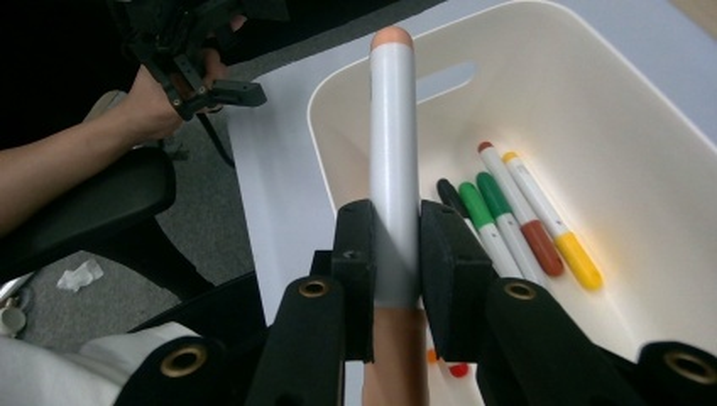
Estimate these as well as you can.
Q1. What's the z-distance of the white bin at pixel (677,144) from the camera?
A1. About 7.5 inches.

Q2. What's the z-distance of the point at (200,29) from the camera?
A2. About 12.8 inches.

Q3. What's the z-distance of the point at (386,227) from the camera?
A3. About 4.1 inches.

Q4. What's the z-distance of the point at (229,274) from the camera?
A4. About 44.4 inches.

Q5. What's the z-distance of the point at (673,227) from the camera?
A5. About 8.4 inches.

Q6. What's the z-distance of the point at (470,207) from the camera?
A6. About 12.5 inches.

